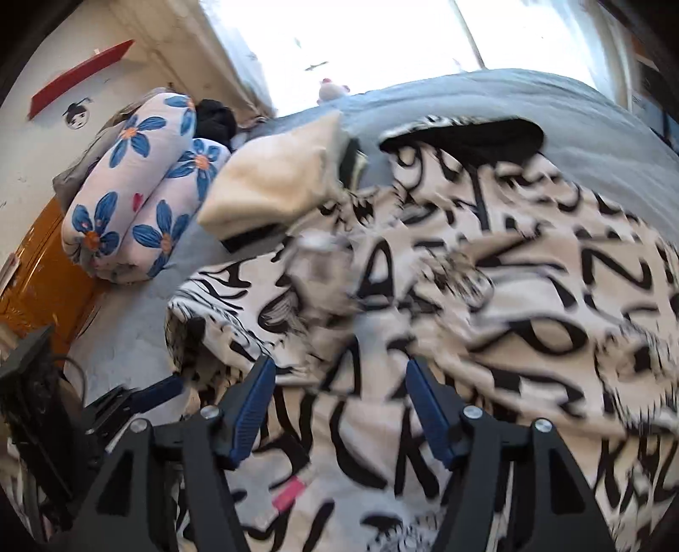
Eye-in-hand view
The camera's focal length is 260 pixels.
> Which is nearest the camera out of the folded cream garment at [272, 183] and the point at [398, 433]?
Should be the point at [398, 433].
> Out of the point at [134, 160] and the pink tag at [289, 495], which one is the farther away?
The point at [134, 160] is more distant.
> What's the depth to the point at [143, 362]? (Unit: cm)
38.0 centimeters from the camera.
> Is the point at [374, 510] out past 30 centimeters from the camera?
No.
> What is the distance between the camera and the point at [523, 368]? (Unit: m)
The depth is 0.152 meters.
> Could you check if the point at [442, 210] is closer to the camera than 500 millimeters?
Yes.
